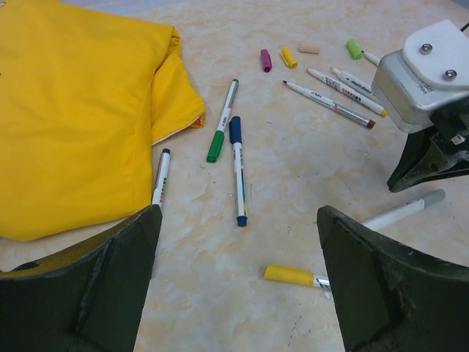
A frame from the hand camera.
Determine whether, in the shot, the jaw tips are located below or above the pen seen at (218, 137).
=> Below.
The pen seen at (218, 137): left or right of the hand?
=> Left.
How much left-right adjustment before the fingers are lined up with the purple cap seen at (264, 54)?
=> 3.6 centimeters right.
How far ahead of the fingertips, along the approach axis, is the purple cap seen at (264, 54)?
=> 33.3 centimeters.
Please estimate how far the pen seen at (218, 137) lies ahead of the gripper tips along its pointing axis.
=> 16.4 centimeters.
